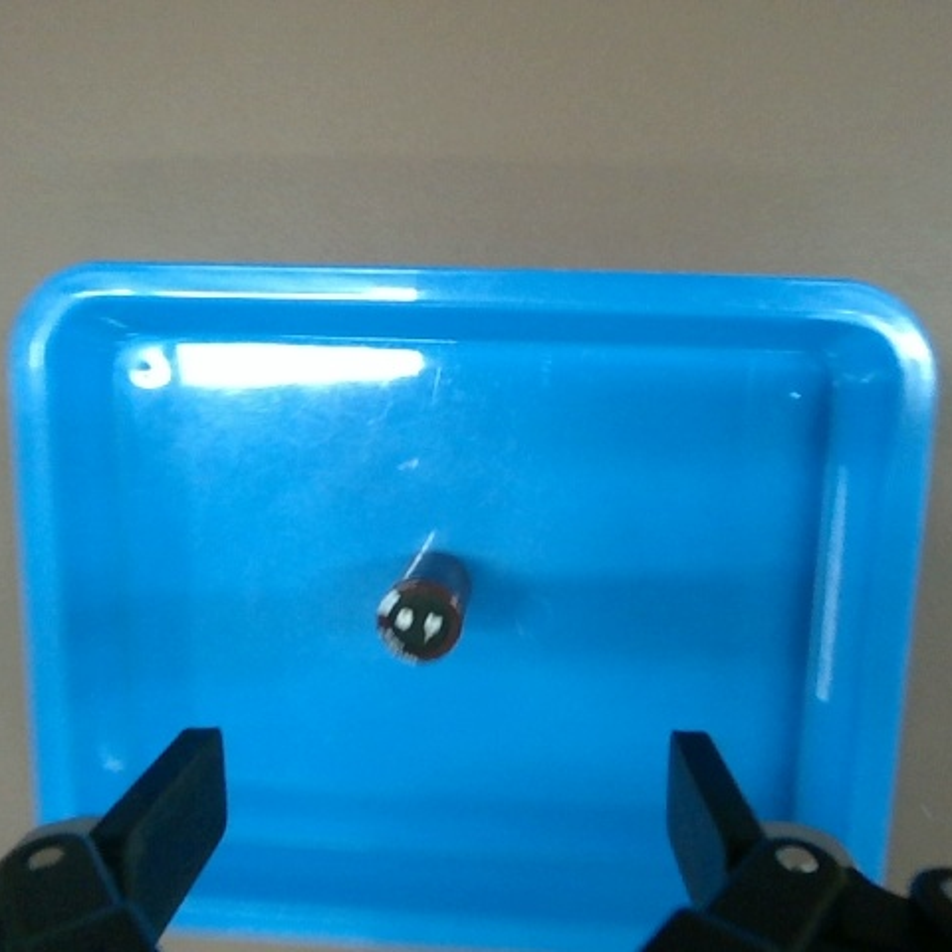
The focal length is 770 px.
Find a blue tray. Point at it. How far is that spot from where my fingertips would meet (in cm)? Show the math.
Where the fingertips would meet: at (445, 775), depth ≈ 16.4 cm
Blue tray: at (447, 288), depth ≈ 26.5 cm
Ahead = object depth − fingertip depth = 26.5 − 16.4 = 10.1 cm
Right of the fingertips ≈ -0.6 cm
Down from the fingertips ≈ -13.0 cm
Distance = √(ahead² + right² + down²) = √(10.1² + (-0.6)² + (-13.0)²) = 16.5 cm
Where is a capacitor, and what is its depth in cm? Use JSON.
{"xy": [423, 607], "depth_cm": 26.6}
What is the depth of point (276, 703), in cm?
32.3
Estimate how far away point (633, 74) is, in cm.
28.4
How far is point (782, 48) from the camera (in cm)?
28.0
